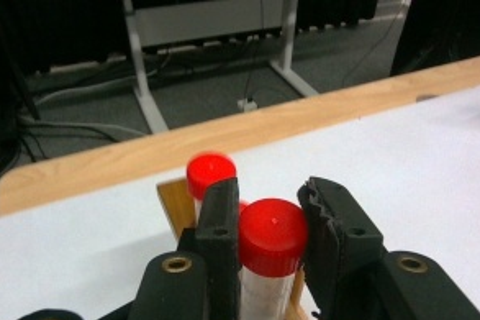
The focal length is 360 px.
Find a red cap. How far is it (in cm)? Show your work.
Position in the image: (271, 219)
Edge pixels: (273, 199), (273, 276)
Size in pixels = 276 - 199 = 77 px
Physical size ~ 2.3 cm
Depth = focal length * physical size / size in pixels = 360 * 2.3 / 77 = 10.8 cm
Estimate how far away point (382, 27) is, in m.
2.444
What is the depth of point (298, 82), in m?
1.771
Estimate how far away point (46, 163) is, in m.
0.393
